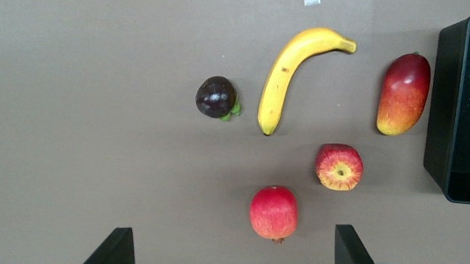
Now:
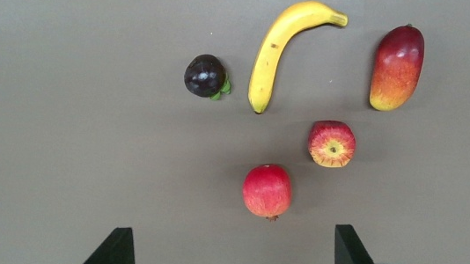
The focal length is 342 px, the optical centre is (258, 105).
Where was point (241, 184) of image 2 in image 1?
[248, 205]
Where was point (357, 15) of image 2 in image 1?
[365, 42]
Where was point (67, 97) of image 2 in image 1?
[78, 114]
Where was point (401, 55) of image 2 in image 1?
[408, 81]
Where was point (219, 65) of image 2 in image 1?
[230, 87]
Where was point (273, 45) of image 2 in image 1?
[283, 69]
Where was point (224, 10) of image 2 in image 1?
[237, 34]
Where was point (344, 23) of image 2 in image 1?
[353, 49]
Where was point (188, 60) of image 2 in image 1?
[200, 81]
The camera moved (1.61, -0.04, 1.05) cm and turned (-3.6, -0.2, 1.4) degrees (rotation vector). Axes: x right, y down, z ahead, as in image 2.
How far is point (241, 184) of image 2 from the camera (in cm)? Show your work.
In image 1: (248, 205)
Lens distortion: small
With the camera's turn undone = (248, 205) rotated by (3.6, 0.2, -1.4) degrees = (251, 182)
Disparity in x = 251 - 241 = 10 px
Pixels from centre = 251 - 258 = -7 px
Depth = (focal length · move right - pixels from centre · move ahead) / disparity = (342 · 1.61 - (-7) · 1.05) / 10 = (550.62 - (-7.35)) / 10 = 557.97 / 10 = 55.8 cm
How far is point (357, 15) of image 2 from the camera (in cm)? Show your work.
In image 1: (365, 42)
Lens distortion: small
With the camera's turn undone = (365, 42) rotated by (3.6, 0.2, -1.4) degrees = (366, 17)
Disparity in x = 366 - 357 = 9 px, too small to triangulate
Depth ≈ 49.4 cm
